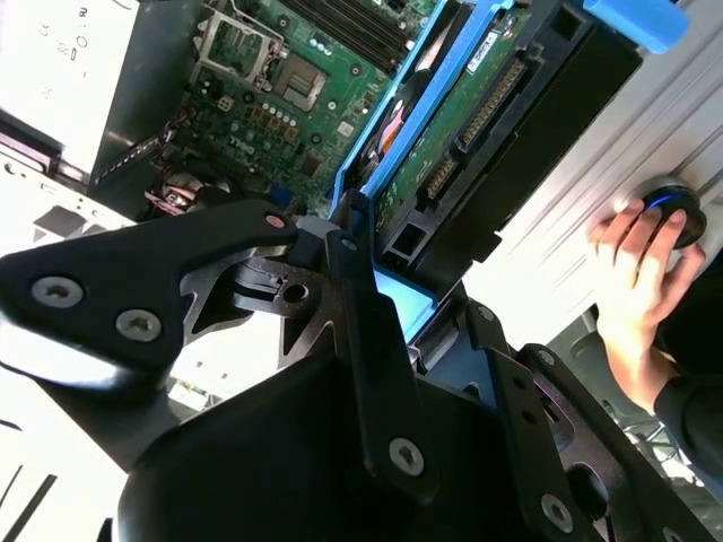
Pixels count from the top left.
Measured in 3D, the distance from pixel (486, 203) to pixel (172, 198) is 11.6 inches.
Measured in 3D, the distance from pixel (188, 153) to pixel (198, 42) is 4.1 inches.
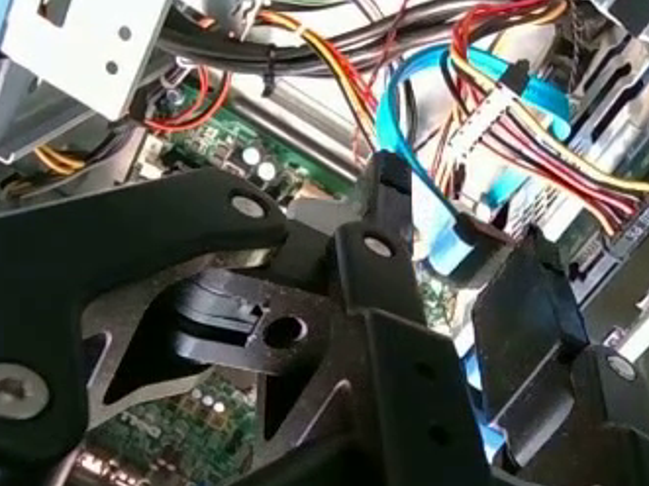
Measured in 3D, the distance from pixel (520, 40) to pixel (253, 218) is 9.8 inches.
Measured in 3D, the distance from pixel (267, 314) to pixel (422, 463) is 1.6 inches.
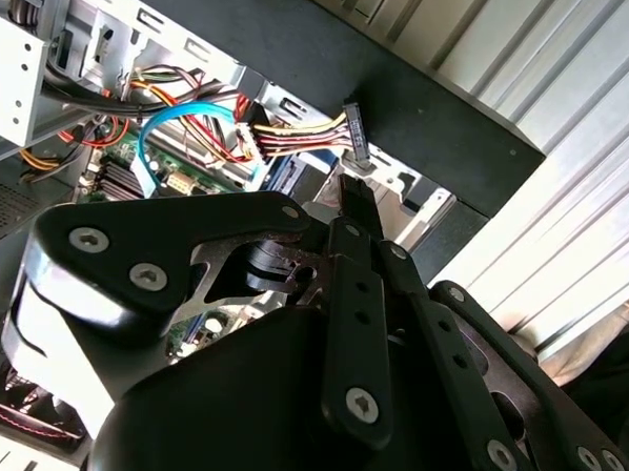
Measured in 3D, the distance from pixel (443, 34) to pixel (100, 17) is 9.6 inches.
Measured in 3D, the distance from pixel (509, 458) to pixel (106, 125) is 15.3 inches.
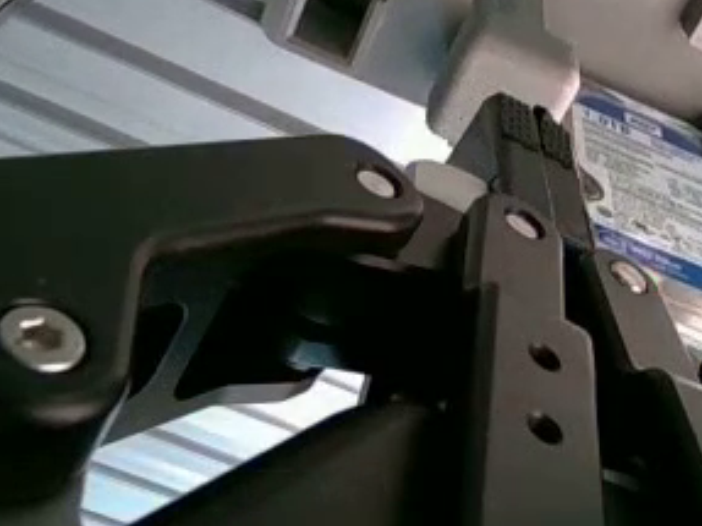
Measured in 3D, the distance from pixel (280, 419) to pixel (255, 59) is 7.8 inches.
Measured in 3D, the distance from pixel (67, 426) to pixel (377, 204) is 1.9 inches.
